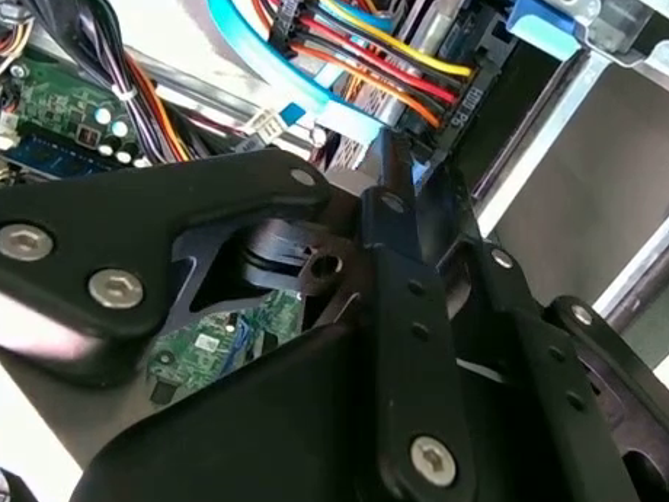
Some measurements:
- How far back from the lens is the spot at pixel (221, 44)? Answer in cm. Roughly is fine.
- 29 cm.
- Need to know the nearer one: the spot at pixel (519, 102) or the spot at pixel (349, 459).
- The spot at pixel (349, 459).
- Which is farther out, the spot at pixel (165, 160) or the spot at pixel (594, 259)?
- The spot at pixel (165, 160).
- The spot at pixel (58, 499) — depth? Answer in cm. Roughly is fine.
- 7 cm.
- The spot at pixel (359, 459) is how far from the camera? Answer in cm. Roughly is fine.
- 7 cm.
